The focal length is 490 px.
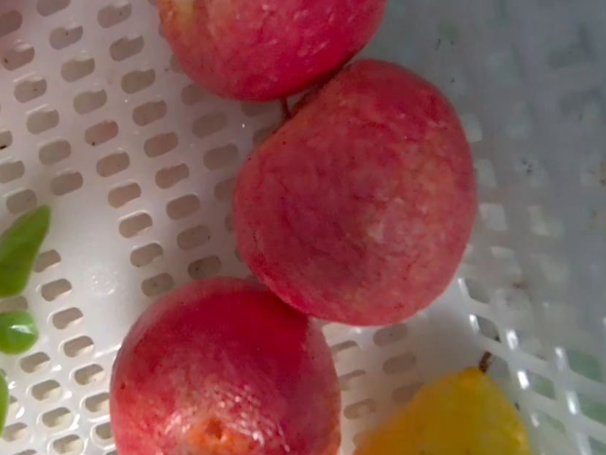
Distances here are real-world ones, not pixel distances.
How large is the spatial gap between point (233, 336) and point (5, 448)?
4.10 inches

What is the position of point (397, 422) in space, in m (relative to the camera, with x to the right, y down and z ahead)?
(0.024, 0.050, 0.147)

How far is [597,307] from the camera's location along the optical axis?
0.379ft

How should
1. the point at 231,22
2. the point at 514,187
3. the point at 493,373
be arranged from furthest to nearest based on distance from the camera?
the point at 493,373
the point at 514,187
the point at 231,22

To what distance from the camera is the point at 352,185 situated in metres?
0.099

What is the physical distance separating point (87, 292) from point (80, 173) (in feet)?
0.117

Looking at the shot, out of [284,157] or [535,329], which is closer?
[284,157]

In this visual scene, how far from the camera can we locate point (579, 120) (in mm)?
103

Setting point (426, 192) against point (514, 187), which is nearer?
point (426, 192)

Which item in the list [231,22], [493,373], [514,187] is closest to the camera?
[231,22]

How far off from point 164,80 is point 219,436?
0.093 m

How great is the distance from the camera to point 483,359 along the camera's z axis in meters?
0.155

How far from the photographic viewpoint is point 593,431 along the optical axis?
0.130 metres

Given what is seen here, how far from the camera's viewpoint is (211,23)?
0.097 meters

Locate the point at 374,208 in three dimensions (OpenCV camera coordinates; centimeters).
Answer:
(1.3, -0.3, 10.0)

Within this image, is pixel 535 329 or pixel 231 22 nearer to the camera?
pixel 231 22

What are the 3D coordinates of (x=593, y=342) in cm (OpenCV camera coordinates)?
(5.8, 2.2, 12.0)

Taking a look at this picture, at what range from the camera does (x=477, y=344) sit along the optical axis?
0.156 m

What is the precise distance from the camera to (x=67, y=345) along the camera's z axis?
0.495 ft

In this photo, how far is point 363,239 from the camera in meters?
0.101

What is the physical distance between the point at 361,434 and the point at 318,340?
0.055m

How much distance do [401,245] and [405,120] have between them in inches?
0.88

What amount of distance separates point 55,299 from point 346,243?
100 mm
